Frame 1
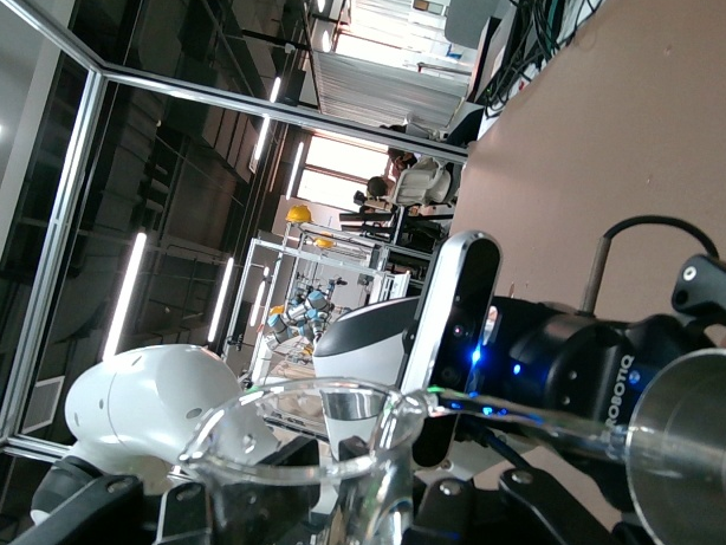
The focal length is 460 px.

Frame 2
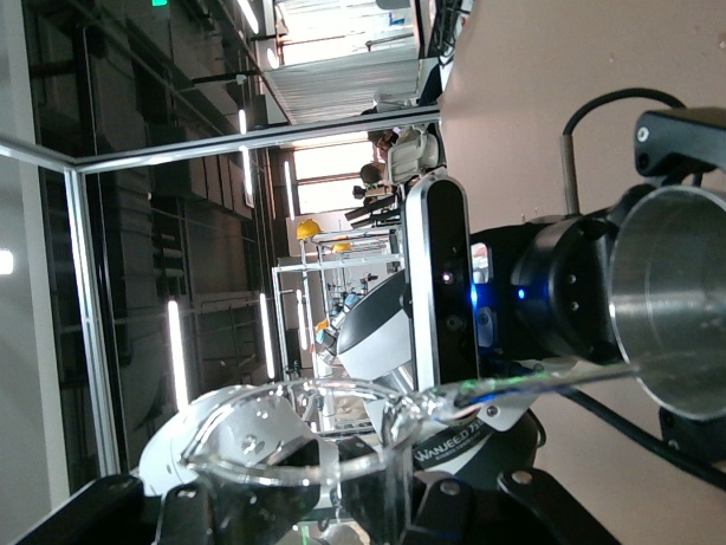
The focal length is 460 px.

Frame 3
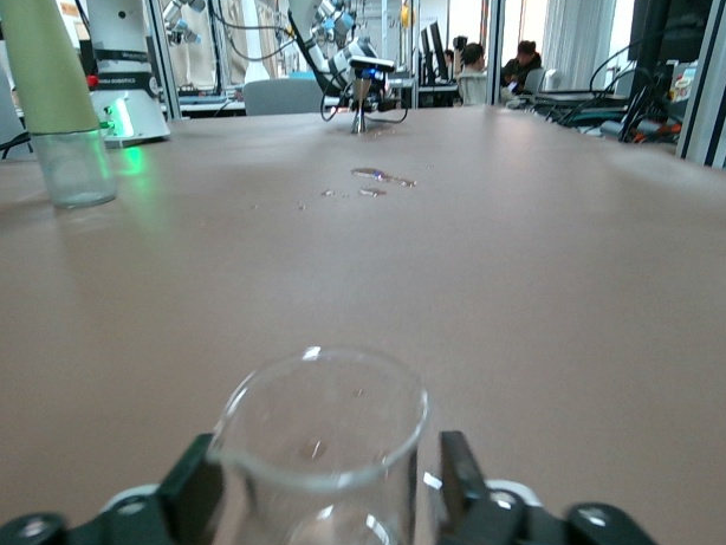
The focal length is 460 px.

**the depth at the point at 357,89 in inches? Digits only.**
40.2

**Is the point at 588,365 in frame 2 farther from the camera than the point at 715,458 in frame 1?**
yes

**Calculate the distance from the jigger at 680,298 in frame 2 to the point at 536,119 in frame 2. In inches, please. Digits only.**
20.7

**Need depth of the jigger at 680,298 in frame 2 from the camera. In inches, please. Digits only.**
5.7

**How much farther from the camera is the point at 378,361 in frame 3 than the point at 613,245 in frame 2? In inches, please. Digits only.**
3.0

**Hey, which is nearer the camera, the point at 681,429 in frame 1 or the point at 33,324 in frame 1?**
point at 681,429 in frame 1

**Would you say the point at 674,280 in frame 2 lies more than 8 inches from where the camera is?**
no

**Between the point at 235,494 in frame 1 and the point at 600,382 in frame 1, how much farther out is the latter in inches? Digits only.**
2.7

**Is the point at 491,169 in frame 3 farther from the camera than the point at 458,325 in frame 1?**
yes

